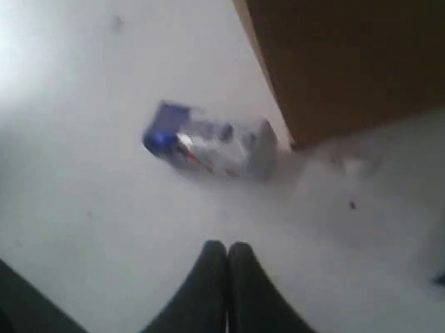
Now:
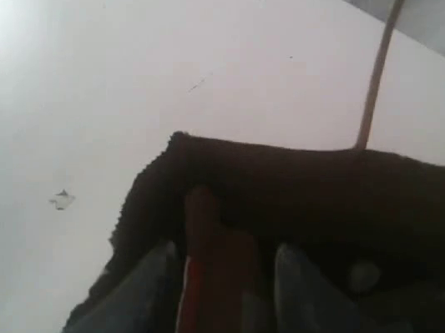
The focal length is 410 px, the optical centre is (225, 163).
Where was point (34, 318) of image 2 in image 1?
[110, 90]
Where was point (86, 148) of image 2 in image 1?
out of view
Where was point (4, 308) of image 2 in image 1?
[83, 94]
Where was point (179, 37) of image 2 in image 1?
out of view
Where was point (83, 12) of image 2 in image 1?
out of view
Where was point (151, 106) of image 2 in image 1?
out of view
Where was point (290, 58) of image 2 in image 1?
out of view
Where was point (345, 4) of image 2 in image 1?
out of view
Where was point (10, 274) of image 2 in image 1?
[78, 72]
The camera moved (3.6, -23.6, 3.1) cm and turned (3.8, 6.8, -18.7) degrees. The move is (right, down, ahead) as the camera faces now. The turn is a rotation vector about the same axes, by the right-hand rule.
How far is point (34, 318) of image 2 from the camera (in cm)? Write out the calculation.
In image 1: (110, 90)
Lens distortion: small
Corrected for the turn = (110, 90) rotated by (-3.8, -6.8, 18.7) degrees = (85, 73)
Shift in y = 73 - 318 = -245 px
Pixels from centre = 73 - 163 = -90 px
Depth = (focal length * move down - pixels from centre * move ahead) / shift = (410 * (-23.6) - (-90) * 3.1) / (-245) = (-9676 - (-279)) / (-245) = -9397 / (-245) = 38.4 cm
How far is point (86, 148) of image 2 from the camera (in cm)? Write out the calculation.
In image 1: out of view, so can't triangulate
Depth by eye ~ 48.3 cm
